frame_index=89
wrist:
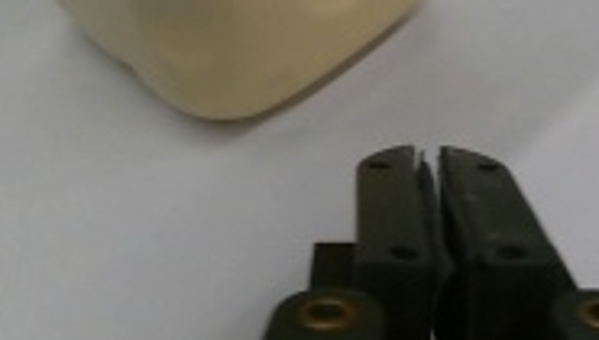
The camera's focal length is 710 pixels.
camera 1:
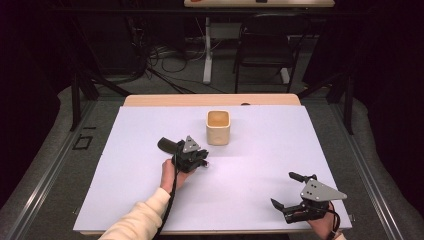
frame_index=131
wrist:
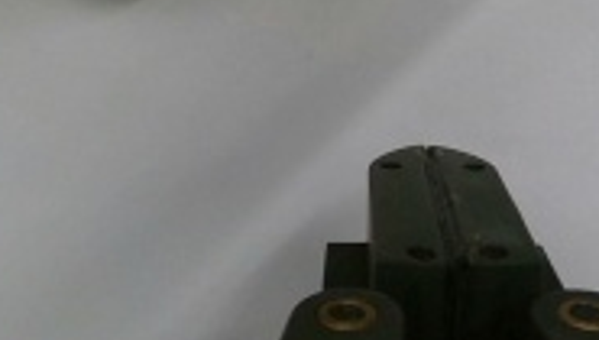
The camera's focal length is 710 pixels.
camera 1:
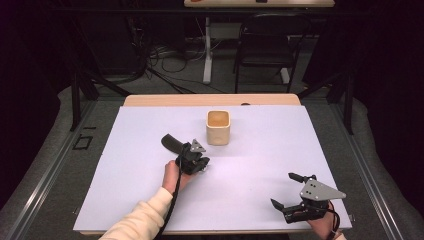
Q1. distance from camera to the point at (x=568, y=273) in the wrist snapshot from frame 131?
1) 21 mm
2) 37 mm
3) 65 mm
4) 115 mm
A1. 4

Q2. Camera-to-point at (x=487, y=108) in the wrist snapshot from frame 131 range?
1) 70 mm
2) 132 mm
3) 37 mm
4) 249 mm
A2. 2

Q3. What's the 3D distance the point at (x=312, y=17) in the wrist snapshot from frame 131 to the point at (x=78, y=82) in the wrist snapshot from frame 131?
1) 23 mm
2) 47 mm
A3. 2

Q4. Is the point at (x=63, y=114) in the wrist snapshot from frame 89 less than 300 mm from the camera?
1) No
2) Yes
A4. 2

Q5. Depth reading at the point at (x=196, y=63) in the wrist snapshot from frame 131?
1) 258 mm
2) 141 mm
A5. 2

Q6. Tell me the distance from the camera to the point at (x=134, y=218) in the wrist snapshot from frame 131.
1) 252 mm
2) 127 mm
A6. 2

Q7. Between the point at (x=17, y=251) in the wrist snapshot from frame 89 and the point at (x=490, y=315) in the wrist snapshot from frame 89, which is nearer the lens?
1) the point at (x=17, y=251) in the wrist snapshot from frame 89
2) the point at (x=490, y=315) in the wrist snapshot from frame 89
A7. 2

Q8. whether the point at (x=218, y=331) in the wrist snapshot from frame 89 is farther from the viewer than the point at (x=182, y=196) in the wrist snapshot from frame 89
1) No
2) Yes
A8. 1

